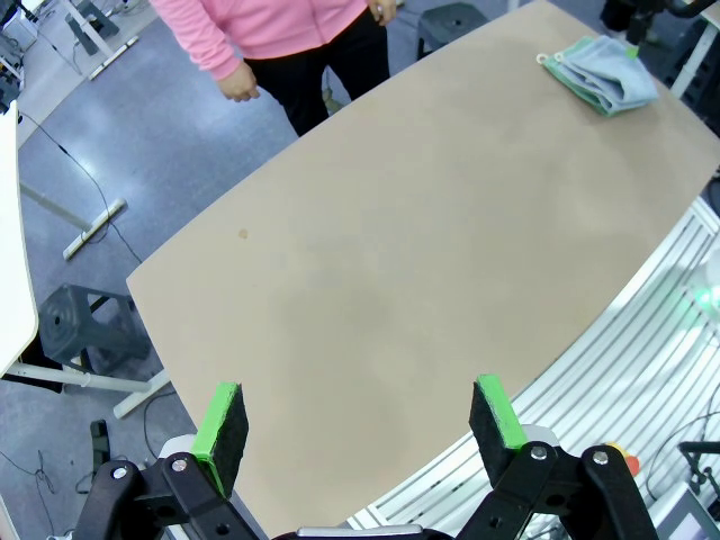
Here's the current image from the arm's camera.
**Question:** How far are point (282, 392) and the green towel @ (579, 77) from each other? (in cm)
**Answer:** 83.2 cm

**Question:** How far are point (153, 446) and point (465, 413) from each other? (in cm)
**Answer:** 153.8 cm

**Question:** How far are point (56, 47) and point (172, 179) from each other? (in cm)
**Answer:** 241.2 cm

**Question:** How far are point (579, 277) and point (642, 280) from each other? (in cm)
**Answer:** 24.9 cm

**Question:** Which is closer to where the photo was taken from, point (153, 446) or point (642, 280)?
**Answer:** Point (642, 280)

